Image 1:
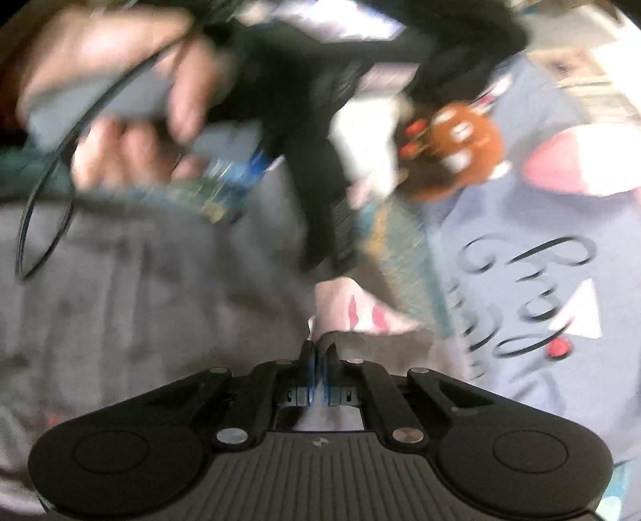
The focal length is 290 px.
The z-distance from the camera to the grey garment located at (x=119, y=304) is 16.8cm.
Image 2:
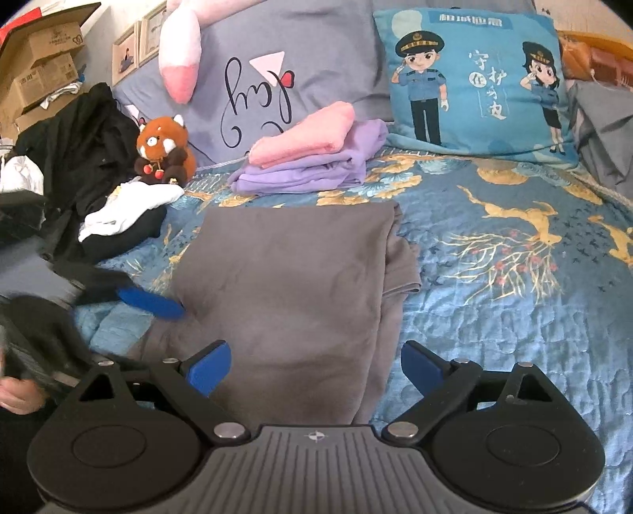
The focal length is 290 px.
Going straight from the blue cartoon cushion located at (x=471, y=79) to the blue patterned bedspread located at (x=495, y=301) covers 42.3cm.
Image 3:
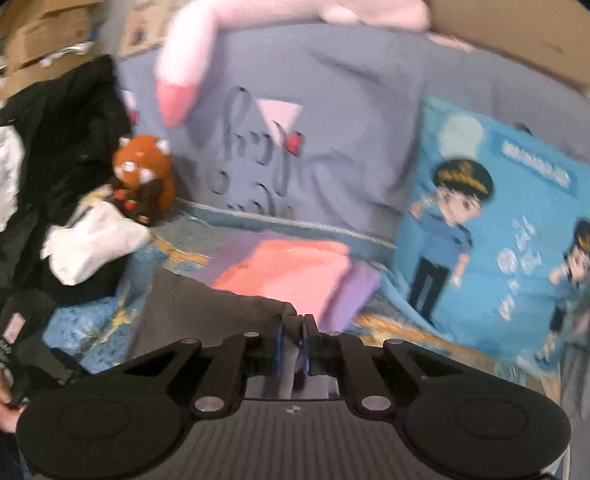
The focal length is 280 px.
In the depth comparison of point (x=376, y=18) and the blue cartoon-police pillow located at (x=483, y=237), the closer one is the blue cartoon-police pillow located at (x=483, y=237).
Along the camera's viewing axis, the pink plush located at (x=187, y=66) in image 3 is 49.3cm out.
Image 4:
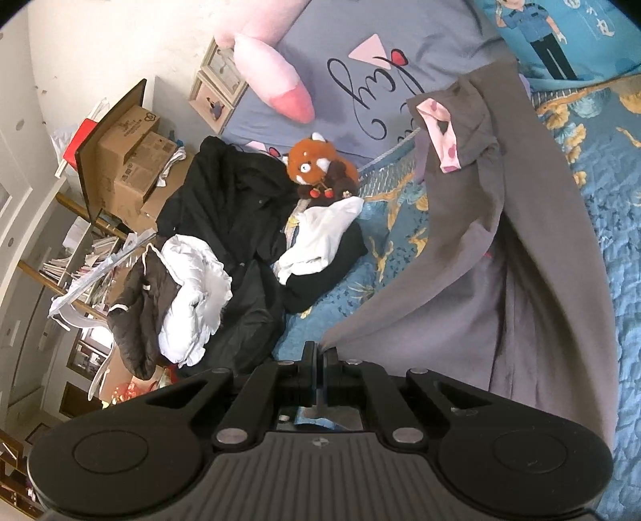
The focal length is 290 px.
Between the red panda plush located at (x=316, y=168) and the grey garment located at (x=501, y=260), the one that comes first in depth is the grey garment.
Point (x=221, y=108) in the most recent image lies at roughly 102.2cm from the camera.
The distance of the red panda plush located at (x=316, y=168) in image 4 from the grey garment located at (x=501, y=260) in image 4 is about 58.1cm.
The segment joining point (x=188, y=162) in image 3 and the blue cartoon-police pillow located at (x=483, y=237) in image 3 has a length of 68.1cm.
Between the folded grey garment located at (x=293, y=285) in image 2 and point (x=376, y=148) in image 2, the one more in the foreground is the folded grey garment located at (x=293, y=285) in image 2.
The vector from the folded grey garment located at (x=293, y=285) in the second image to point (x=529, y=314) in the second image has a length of 19.5cm.
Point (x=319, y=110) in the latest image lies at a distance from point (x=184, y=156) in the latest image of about 70.3cm.
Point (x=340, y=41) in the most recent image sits 56.5cm from the camera.
